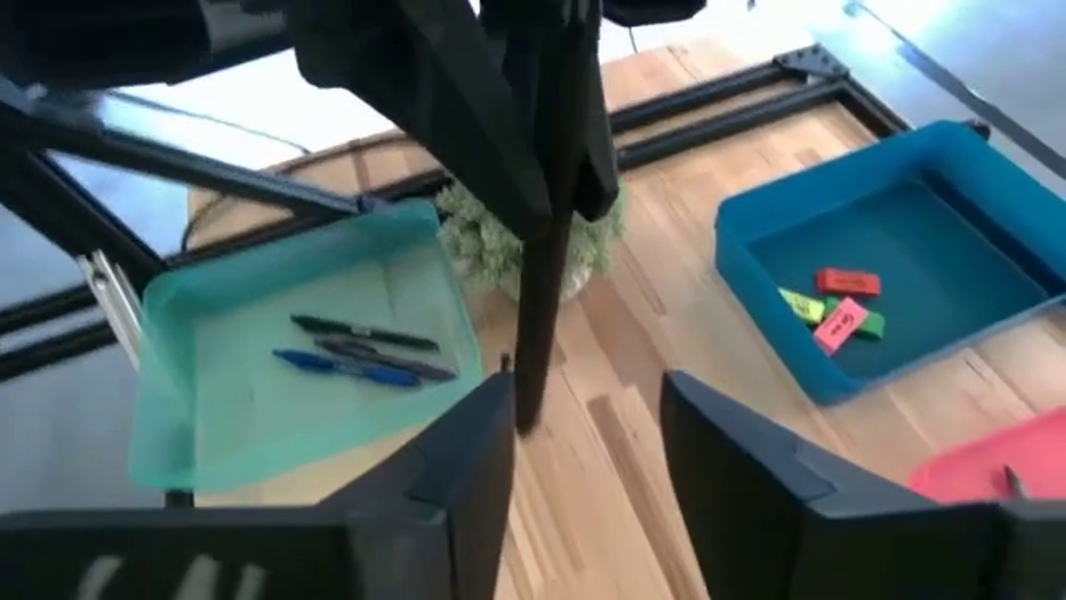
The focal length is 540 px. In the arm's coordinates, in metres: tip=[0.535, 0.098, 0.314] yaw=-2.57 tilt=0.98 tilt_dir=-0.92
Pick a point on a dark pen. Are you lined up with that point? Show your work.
Dark pen: pixel (317, 325)
Going straight down, the gripper lands at: (614, 594)
Gap right in the image: about -0.255 m
Gap up in the image: about 0.216 m
Image right, in the arm's axes = (cos(yaw), sin(yaw)) = (cos(-2.57), sin(-2.57)) = (-0.841, -0.541)
Image up, in the arm's axes = (-sin(yaw), cos(yaw)) = (0.541, -0.841)
Move = gap right * image right + gap up * image up = -0.255 * (-0.841, -0.541) + 0.216 * (0.541, -0.841) = (0.331, -0.044) m
Target = tip + move = (0.535, 0.098) + (0.331, -0.044) = (0.866, 0.054) m
Distance to move = sqrt(0.331^2 + (-0.044)^2) = 0.334 m
Lined up (within 0.02 m)? 0.334 >= 0.02, so no
